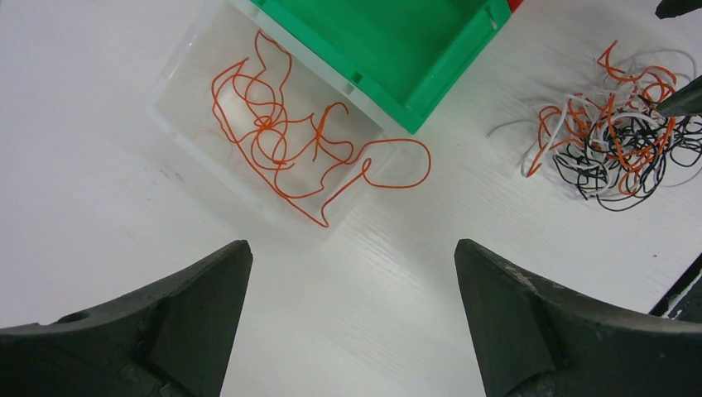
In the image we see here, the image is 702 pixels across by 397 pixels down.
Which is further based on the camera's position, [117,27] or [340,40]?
[117,27]

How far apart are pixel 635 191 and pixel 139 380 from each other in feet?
1.226

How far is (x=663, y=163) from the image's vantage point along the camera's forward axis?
0.302 m

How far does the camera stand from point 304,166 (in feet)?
1.122

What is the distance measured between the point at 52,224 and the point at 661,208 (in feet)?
1.991

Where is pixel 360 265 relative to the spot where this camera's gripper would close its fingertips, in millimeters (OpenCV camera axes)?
(6, 46, 200)

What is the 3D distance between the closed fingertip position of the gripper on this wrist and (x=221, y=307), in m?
0.056

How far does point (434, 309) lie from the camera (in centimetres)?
34.5

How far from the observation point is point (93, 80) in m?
0.362

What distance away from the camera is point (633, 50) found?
294 mm

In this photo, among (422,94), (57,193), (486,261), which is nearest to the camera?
(486,261)

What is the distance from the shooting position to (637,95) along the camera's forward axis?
0.295 meters

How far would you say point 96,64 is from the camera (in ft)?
1.180

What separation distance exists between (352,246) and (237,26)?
0.773 ft

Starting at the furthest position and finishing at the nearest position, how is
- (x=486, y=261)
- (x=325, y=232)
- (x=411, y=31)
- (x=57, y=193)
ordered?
(x=57, y=193)
(x=325, y=232)
(x=411, y=31)
(x=486, y=261)

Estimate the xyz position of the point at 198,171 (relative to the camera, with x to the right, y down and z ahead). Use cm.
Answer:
(-15.9, -2.8, 35.9)

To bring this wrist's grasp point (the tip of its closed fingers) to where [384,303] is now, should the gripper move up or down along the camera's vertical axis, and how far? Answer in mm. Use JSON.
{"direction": "down", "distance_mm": 84}

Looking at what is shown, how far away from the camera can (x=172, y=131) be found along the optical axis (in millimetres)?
355

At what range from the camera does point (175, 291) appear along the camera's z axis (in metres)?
0.089

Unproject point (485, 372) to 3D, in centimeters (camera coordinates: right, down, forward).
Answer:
(4.1, 5.6, 11.4)

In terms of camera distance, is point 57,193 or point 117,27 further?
point 57,193

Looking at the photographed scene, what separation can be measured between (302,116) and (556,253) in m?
0.266

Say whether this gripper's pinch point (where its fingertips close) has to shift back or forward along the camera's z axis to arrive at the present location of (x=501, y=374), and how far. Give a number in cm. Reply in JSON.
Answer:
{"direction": "back", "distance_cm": 4.7}

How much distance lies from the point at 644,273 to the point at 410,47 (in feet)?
0.952

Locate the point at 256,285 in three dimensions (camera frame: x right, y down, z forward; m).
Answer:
(-0.103, 0.088, 0.367)

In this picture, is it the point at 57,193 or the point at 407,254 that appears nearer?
the point at 407,254

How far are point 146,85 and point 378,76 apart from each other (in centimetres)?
23.3
